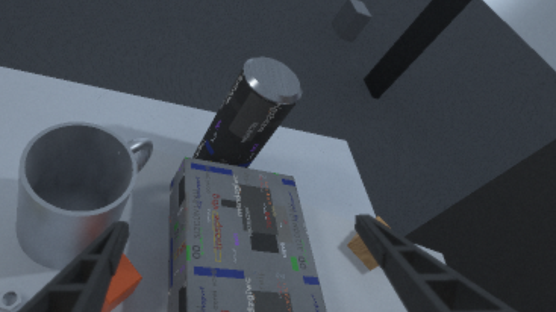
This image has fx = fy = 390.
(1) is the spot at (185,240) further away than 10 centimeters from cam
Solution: yes
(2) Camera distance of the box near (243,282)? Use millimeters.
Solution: 290 millimeters from the camera.
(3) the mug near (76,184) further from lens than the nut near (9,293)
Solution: yes
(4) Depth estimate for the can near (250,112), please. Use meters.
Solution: Approximately 0.308 meters.
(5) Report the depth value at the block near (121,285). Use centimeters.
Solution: Roughly 25.8 centimeters.
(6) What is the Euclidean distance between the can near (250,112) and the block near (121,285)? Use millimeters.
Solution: It comes to 155 millimeters.
